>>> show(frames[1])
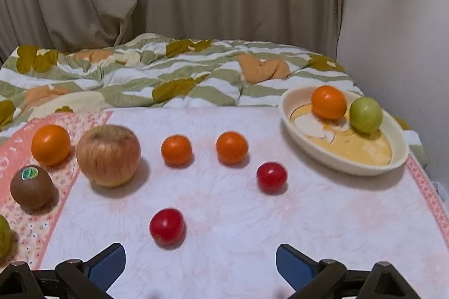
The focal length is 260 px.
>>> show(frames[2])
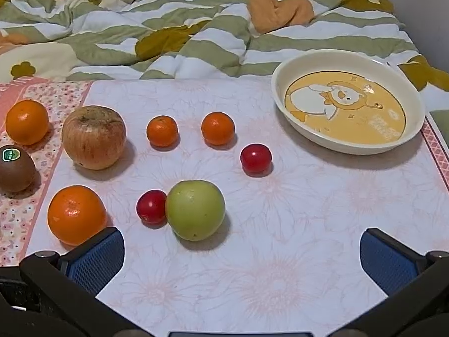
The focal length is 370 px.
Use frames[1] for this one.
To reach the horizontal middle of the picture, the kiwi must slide right.
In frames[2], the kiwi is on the left.
